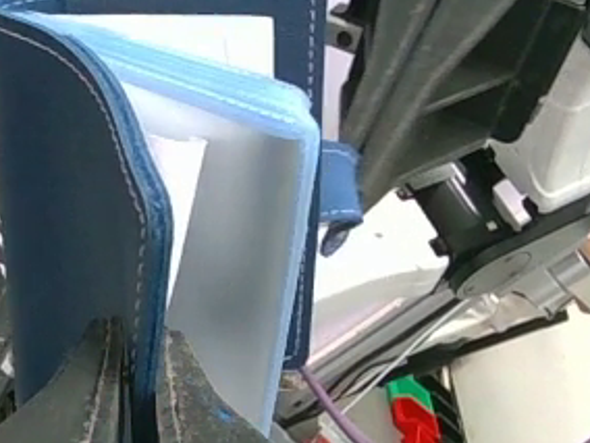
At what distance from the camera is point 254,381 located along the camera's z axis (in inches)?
5.90

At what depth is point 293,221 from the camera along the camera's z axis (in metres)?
0.145

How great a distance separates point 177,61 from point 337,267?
0.392 meters

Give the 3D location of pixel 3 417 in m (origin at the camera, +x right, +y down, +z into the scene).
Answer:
(-0.206, 0.139, 0.549)

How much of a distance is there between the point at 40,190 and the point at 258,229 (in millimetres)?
40

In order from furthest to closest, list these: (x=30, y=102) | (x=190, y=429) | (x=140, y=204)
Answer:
(x=30, y=102) > (x=140, y=204) > (x=190, y=429)

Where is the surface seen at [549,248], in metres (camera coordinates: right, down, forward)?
(0.174, 0.019, 0.607)

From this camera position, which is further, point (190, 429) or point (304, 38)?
point (304, 38)

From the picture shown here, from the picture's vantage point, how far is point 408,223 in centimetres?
56.9

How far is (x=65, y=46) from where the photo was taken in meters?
0.132

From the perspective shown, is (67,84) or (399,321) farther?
(399,321)

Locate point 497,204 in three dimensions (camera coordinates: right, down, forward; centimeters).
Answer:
(13.6, -1.1, 59.0)

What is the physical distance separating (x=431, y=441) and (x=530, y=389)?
0.510m

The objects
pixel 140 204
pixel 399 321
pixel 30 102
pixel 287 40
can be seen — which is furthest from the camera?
pixel 399 321

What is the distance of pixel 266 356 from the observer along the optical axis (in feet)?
0.490

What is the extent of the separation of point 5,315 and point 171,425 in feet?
1.875

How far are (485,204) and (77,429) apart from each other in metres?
0.521

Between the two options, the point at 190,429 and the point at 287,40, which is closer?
the point at 190,429

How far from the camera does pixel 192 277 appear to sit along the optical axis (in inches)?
5.54

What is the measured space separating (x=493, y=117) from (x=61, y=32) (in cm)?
16.9

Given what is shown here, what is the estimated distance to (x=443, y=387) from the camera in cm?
362.2

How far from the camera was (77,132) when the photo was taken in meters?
0.132

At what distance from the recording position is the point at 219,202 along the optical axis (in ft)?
0.456
